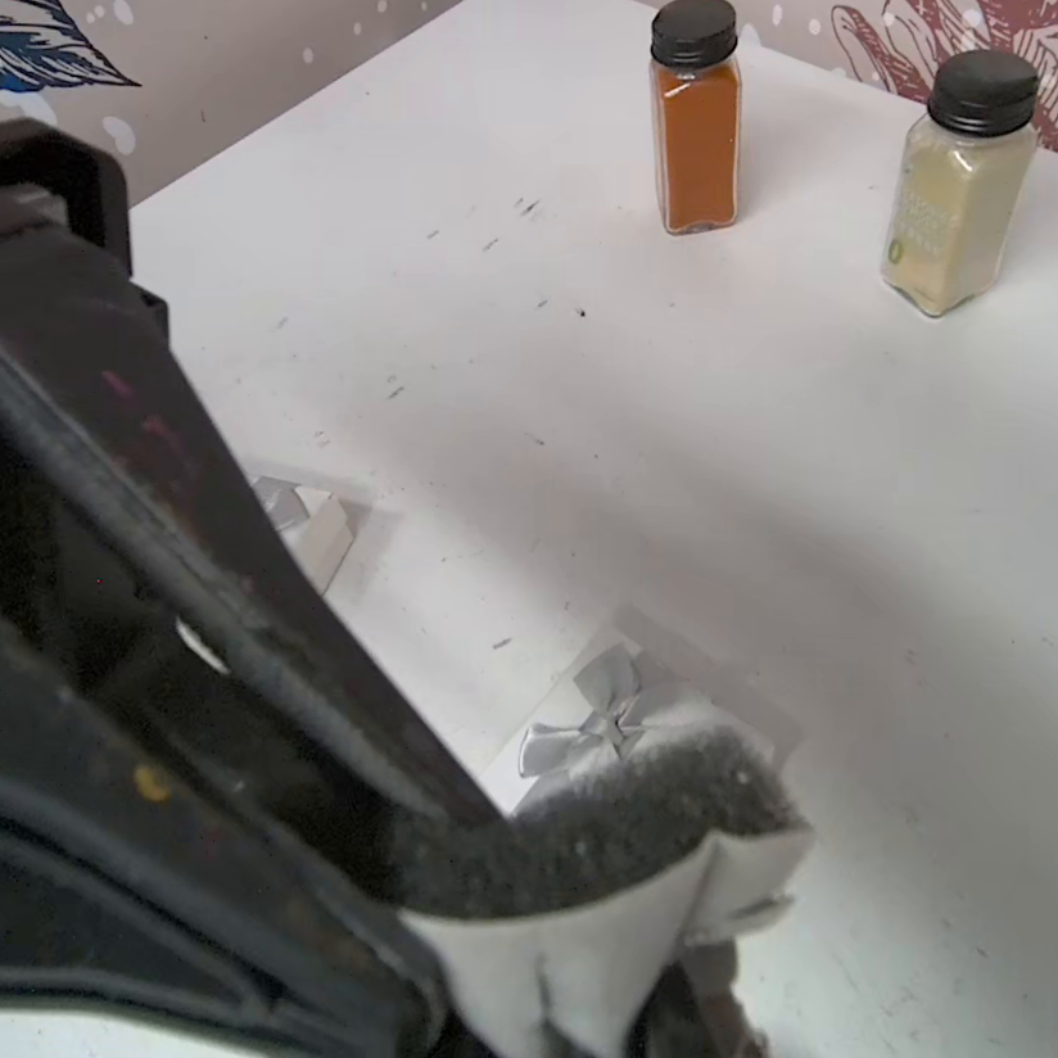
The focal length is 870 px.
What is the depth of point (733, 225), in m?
0.505
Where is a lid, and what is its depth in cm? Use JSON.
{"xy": [985, 82], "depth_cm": 36.9}
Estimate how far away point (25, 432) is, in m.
0.085
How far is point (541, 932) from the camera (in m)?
0.073
